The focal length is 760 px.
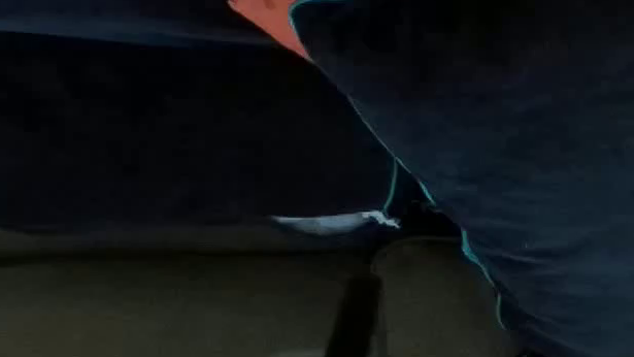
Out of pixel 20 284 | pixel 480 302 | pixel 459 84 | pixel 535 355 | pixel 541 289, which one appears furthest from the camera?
pixel 20 284

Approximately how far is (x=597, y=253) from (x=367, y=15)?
8.95 inches

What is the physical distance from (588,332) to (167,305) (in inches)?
16.40

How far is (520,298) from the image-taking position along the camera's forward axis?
56.2 cm

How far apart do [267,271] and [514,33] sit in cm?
44.5

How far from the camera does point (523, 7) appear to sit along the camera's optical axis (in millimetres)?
428

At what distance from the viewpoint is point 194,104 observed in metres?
0.67

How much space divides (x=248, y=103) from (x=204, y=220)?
4.86 inches

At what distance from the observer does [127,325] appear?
0.77 m

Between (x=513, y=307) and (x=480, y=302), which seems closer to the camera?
(x=513, y=307)

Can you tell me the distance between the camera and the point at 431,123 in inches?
17.72

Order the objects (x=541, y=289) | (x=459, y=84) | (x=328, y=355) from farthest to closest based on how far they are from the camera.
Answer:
(x=541, y=289) → (x=459, y=84) → (x=328, y=355)

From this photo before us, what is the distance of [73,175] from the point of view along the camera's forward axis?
686 mm

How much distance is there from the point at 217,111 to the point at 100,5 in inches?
4.64

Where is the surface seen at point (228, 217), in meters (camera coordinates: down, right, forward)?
(0.036, -0.078, 0.709)

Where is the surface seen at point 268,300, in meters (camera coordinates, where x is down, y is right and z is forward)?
(0.123, -0.047, 0.770)

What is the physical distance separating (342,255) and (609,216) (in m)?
0.38

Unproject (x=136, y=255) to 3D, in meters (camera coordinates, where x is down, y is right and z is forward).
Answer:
(0.083, -0.188, 0.842)

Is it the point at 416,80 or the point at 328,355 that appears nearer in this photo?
the point at 328,355

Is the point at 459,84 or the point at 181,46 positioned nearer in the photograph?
the point at 459,84

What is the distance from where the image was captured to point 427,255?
0.79 m

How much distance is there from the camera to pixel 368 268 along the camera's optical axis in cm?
80.4

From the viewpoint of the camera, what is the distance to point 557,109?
0.44 meters
